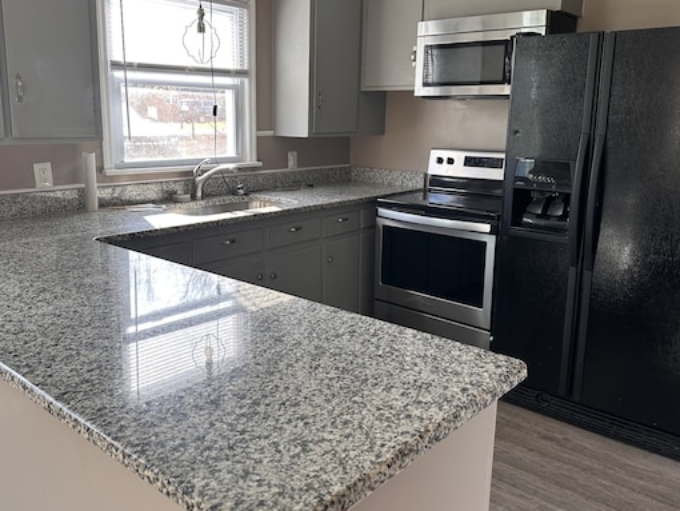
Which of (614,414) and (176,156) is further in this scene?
(176,156)

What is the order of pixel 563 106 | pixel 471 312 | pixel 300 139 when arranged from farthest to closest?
pixel 300 139, pixel 471 312, pixel 563 106

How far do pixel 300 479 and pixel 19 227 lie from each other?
2.19 m

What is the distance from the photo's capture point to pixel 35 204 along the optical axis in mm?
2855

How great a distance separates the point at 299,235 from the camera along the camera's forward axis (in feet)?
11.2

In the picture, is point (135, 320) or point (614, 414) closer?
point (135, 320)

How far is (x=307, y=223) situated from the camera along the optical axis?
3.43 meters

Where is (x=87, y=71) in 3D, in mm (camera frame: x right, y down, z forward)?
(-1089, -792, 2615)

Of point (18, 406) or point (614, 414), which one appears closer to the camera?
point (18, 406)

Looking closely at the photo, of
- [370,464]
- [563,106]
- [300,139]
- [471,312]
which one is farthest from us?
[300,139]

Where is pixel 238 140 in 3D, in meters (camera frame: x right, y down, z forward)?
(-0.64, -0.72, 3.86)

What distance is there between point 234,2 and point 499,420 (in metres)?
2.73

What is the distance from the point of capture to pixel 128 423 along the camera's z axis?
3.15ft

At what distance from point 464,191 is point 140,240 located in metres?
2.10

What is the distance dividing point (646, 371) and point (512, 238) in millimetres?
805

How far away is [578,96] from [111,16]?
229 centimetres

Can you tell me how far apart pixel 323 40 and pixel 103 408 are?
3.21m

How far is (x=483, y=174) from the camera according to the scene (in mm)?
3784

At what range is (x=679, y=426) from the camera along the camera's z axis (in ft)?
8.83

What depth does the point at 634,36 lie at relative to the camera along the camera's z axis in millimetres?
2545

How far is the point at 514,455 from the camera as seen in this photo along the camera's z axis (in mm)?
2681

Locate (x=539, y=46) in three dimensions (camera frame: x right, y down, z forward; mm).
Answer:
(893, -940, 2800)

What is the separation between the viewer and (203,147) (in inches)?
144
